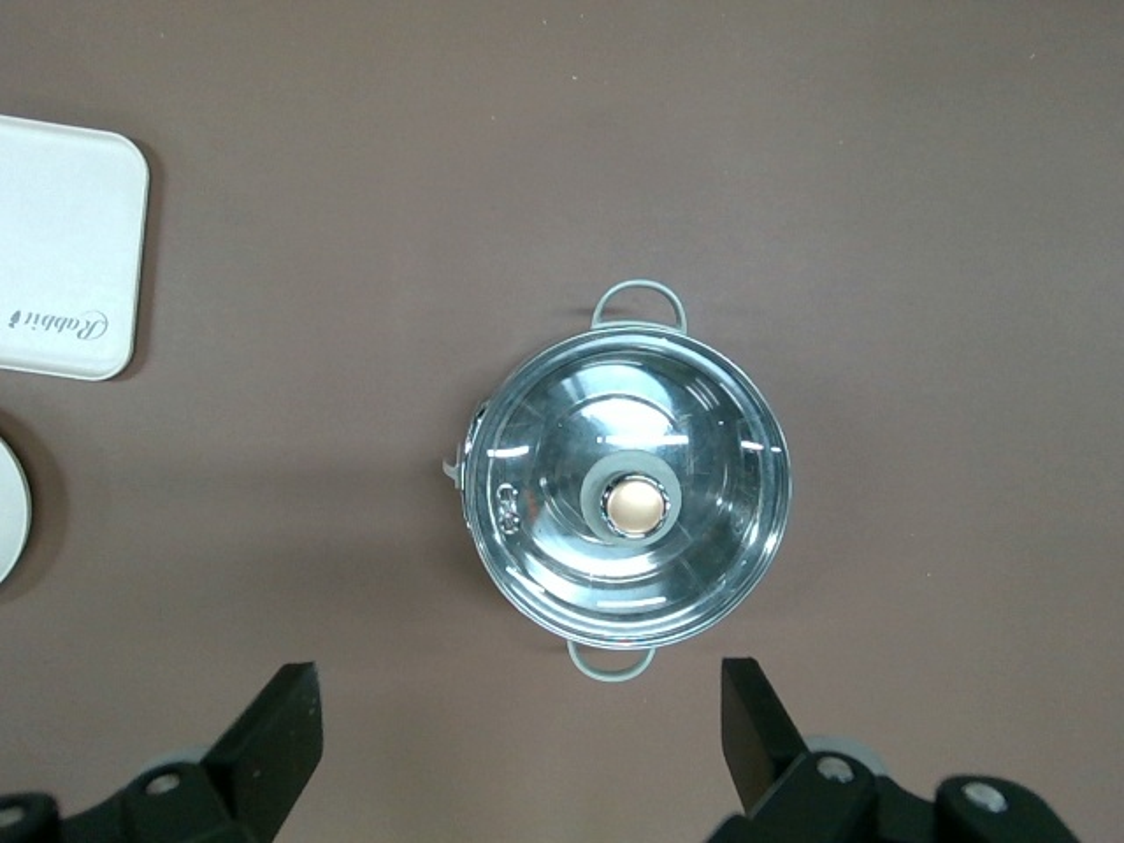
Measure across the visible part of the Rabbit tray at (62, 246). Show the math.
True size ≈ 22.3 cm
Opposite edges: (75, 127), (75, 378)
Size in the image = 378 - 127 = 251 px
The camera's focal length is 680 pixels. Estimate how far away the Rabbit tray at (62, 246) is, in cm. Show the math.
Depth = focal length × true size / size in the image = 680 × 22.3 / 251 = 60.4 cm
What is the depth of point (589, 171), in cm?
61.1
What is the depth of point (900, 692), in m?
0.65
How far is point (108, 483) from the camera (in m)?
0.63
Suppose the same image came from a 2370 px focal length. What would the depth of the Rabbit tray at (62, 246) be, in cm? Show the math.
Depth = focal length × true size / size in the image = 2370 × 22.3 / 251 = 210.6 cm
